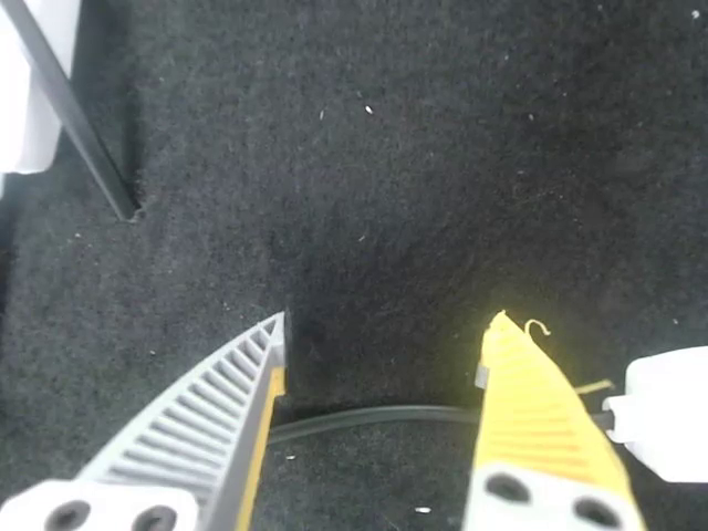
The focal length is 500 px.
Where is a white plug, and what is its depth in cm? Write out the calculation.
Location: (659, 415)
Opposite edges: (655, 355), (655, 471)
Span in the image = 471 − 355 = 116 px
Actual span ≈ 2.9 cm
Depth = focal length × actual span ÷ span in the image = 500 × 2.9 ÷ 116 = 12.5 cm
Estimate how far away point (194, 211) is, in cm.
12.2
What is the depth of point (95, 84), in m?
0.116
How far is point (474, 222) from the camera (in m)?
0.128
